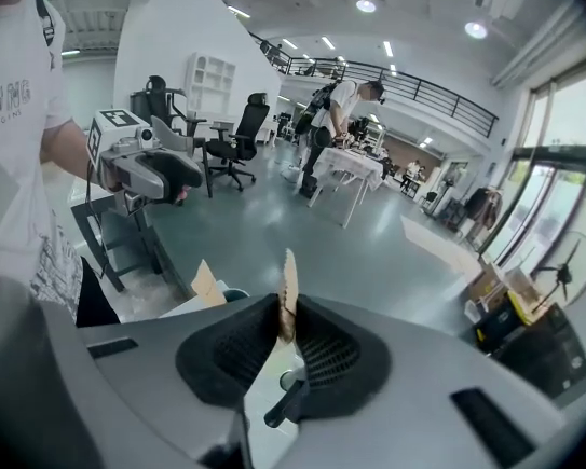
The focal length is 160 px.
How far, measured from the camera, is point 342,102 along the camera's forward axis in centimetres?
134.4

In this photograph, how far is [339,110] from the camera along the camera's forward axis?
1.367 m

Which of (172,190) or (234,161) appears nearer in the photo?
(172,190)

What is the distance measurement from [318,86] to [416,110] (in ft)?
11.465

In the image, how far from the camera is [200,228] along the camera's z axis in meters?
1.218

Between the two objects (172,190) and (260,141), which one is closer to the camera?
(172,190)

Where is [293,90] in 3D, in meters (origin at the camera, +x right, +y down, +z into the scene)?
(0.053, -5.838, 5.177)

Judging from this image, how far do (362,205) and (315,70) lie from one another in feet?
20.588

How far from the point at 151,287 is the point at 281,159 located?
11.279 feet

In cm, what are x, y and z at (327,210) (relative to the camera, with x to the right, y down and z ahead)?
(44.8, -30.3, 207.3)

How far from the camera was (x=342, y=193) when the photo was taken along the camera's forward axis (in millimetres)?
2775

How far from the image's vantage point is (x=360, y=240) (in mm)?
1734

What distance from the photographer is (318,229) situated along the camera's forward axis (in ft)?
5.545

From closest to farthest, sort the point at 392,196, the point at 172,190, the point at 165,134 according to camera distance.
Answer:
the point at 172,190 < the point at 165,134 < the point at 392,196

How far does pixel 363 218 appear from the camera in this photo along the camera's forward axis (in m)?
2.213

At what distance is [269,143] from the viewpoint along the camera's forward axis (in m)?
4.675

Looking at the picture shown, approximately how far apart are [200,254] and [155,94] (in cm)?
164.1

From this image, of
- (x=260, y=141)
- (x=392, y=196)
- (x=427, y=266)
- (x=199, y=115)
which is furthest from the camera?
(x=260, y=141)

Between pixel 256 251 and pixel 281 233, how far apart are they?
33.1 cm

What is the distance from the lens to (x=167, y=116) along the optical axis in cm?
135.2

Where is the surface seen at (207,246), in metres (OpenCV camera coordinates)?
(-0.621, 0.095, 1.113)

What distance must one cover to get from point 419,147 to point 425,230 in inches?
158.47

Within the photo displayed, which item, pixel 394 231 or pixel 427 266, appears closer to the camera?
pixel 427 266
